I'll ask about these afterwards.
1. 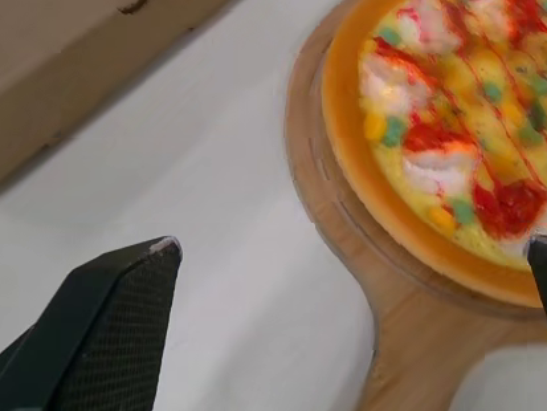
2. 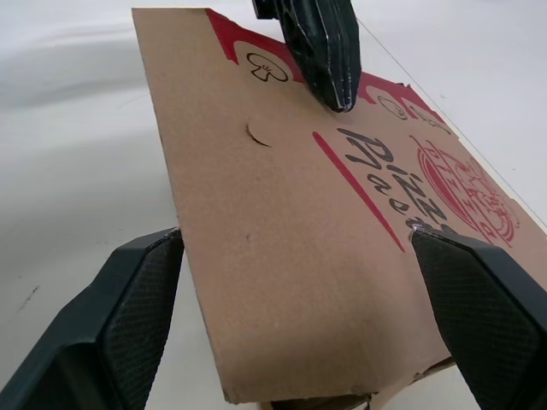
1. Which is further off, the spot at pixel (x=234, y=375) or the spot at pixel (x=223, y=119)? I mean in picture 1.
My answer is the spot at pixel (x=223, y=119).
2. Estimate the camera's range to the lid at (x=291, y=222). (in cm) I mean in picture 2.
It's roughly 10.1 centimeters from the lens.
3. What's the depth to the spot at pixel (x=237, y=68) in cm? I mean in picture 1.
Looks like 24.6 centimeters.
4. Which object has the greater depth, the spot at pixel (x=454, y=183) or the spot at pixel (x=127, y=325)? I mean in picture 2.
The spot at pixel (x=454, y=183) sits farther back.
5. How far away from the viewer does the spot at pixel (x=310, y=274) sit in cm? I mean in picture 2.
Maybe 9.2 centimeters.
